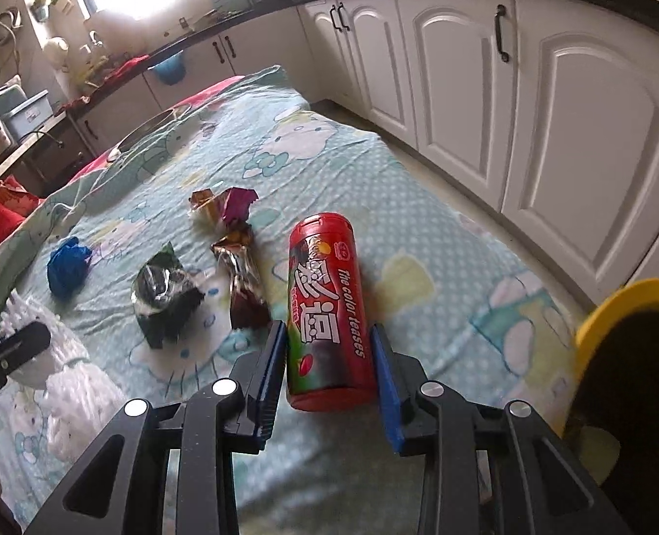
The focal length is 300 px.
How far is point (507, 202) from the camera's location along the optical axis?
0.68 meters

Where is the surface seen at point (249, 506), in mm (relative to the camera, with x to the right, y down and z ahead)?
(-33, 101, 93)

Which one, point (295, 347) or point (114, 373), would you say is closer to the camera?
point (295, 347)

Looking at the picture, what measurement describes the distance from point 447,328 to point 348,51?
1246 mm

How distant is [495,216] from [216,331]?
0.89 metres

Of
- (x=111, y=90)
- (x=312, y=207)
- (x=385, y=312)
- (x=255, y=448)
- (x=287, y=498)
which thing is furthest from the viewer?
(x=111, y=90)

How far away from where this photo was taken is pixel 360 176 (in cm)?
20.4

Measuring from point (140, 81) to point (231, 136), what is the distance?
1.31 meters

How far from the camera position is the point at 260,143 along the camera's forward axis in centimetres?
27.8

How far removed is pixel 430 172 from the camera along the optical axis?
1016mm

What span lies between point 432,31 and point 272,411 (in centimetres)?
84.0

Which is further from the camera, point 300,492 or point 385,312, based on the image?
point 385,312

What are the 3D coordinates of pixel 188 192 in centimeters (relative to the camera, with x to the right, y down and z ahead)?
(-13.6, -7.2, 26.0)

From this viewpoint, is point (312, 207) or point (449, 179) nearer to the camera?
point (312, 207)

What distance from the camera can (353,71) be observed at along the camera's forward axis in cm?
106.7

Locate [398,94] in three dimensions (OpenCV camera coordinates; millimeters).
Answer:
(237, -592, 889)

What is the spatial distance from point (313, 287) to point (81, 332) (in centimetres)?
21.5

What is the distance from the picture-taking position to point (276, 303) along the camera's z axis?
0.16 meters

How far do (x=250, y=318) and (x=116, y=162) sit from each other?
402mm

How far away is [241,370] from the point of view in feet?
0.30

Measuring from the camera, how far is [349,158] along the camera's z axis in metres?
0.22

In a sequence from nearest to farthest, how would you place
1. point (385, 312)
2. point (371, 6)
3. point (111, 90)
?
point (385, 312)
point (371, 6)
point (111, 90)

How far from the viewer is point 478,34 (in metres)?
0.44
